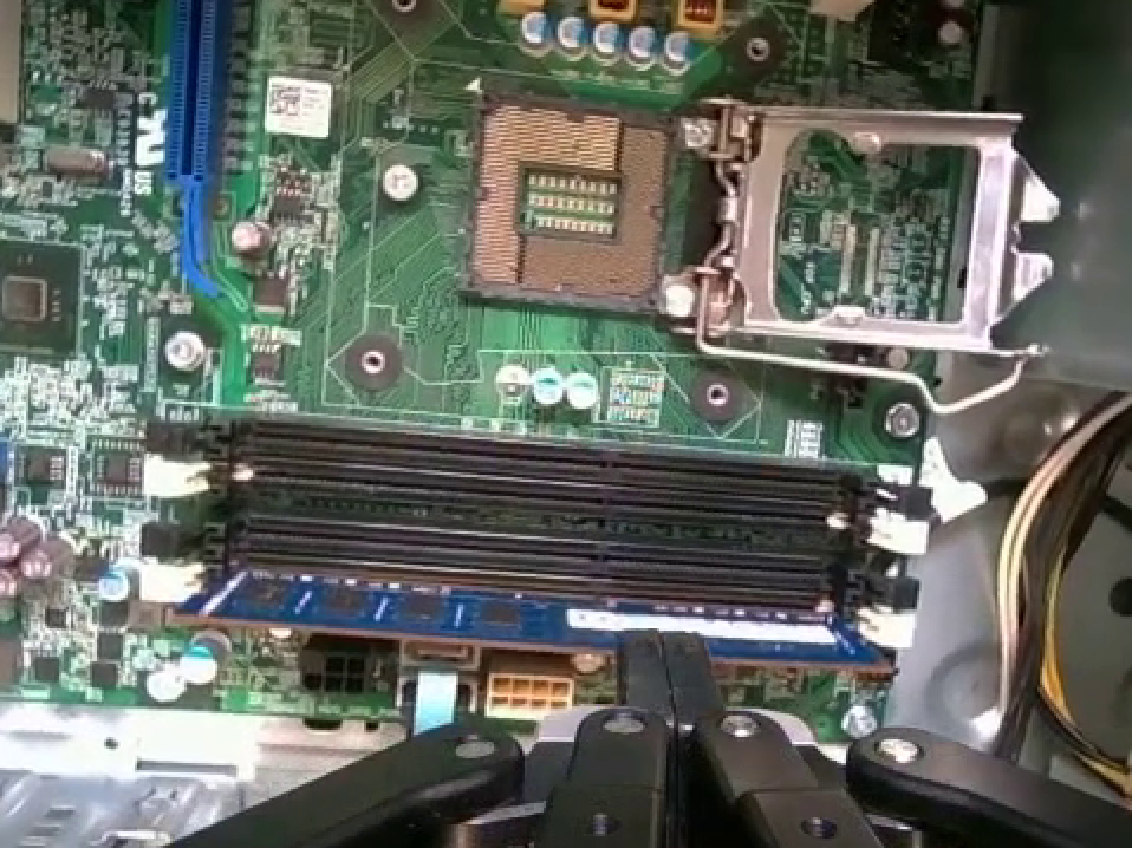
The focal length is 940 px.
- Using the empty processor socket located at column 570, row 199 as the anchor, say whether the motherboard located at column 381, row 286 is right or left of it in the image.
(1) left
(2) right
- 1
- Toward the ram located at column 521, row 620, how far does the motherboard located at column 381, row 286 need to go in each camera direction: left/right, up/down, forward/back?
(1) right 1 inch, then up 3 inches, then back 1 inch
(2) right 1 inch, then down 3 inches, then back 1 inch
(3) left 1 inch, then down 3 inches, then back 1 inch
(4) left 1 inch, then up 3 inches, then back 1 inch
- 2
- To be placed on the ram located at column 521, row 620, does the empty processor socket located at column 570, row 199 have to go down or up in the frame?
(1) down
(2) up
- 1
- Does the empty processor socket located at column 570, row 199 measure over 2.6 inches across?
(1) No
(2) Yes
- 1
